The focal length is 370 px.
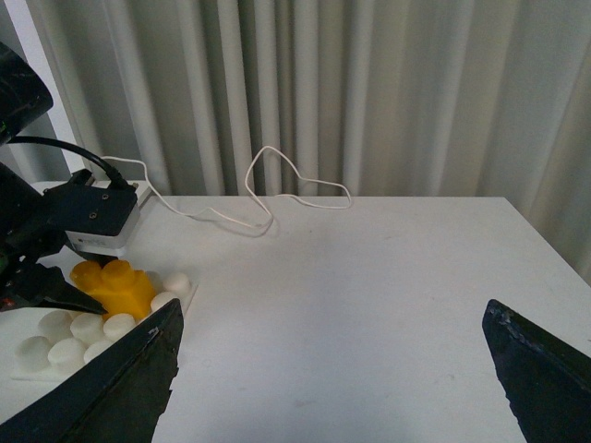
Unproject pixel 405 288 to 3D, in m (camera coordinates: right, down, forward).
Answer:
(0.123, 0.070, 0.411)

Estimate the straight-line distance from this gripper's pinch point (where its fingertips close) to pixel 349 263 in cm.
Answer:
35.5

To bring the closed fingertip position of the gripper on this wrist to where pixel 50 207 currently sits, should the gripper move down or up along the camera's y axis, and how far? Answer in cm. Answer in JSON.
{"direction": "up", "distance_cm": 3.6}

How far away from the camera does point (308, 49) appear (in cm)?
51.1

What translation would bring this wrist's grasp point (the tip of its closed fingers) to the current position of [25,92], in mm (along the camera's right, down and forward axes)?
(-176, -105, 126)

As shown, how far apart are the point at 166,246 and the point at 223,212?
10.9cm

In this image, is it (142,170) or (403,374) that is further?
(142,170)

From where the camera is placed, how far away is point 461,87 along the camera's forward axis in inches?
21.23

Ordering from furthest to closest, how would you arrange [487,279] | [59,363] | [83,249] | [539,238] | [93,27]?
1. [93,27]
2. [539,238]
3. [487,279]
4. [59,363]
5. [83,249]

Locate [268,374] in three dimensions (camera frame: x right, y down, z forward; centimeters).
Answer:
(-2.4, 12.9, 31.8)

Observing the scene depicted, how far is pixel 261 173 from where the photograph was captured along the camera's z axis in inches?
24.34

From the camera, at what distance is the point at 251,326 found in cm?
36.5

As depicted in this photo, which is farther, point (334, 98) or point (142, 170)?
point (142, 170)

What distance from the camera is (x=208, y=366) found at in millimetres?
324

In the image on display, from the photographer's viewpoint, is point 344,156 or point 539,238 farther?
point 344,156

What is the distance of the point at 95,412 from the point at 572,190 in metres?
0.740

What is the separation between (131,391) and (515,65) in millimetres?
659

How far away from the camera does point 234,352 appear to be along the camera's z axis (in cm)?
33.9

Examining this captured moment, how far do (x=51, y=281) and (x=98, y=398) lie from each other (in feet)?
0.838

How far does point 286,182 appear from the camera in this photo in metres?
0.628

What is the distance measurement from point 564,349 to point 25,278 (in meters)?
0.308

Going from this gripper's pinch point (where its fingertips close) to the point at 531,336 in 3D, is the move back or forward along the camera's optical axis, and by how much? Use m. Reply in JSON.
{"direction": "back", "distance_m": 0.019}

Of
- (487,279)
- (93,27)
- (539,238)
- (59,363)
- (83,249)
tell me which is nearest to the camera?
(83,249)

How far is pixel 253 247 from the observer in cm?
48.2

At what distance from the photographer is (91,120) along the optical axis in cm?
60.2

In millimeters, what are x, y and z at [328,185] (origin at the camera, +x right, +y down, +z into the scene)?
(56, -70, 635)

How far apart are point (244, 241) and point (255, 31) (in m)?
0.296
